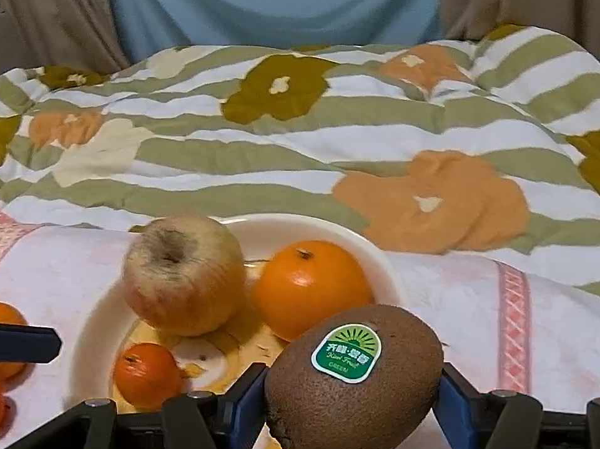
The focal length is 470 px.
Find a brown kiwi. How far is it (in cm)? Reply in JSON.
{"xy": [335, 425], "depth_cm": 11.4}
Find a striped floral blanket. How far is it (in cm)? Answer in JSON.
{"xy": [505, 149], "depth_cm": 68.0}
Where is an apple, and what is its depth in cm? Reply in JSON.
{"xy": [183, 268], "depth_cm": 23.6}
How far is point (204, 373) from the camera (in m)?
0.253
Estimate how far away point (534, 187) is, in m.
0.622
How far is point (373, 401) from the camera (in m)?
0.116
